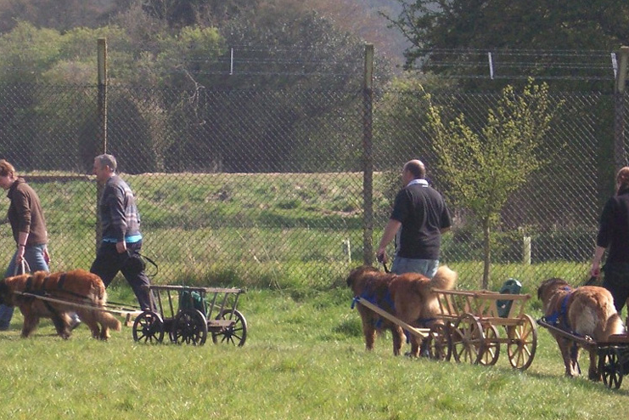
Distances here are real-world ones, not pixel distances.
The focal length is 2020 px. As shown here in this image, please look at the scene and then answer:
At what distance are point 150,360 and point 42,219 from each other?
19.7ft

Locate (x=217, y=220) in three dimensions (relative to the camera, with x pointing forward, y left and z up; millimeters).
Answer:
(27418, 1314, -144)

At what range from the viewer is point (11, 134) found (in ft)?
102

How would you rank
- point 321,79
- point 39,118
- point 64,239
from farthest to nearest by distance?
1. point 321,79
2. point 39,118
3. point 64,239

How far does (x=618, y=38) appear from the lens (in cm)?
3831

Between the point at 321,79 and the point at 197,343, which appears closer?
the point at 197,343

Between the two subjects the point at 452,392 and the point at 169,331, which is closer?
the point at 452,392

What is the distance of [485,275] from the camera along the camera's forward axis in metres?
23.6

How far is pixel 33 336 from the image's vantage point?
19612mm

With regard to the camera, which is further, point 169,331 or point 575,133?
point 575,133

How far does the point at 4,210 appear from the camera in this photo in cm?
3746

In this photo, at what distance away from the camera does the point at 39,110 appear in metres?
33.1

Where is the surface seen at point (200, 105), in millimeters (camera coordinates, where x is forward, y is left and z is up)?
(34997, 1970, 1801)

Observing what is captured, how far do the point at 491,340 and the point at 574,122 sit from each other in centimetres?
1070

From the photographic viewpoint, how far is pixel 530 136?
23687 mm

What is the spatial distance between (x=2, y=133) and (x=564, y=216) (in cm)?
796

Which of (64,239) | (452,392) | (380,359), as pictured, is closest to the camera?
(452,392)

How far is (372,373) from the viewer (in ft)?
48.0

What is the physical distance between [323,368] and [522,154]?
906cm

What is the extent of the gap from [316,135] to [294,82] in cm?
4257

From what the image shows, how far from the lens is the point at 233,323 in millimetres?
19080

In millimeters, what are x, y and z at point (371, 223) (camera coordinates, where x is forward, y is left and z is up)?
(23573, -664, -154)

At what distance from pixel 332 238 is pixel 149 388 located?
43.1ft
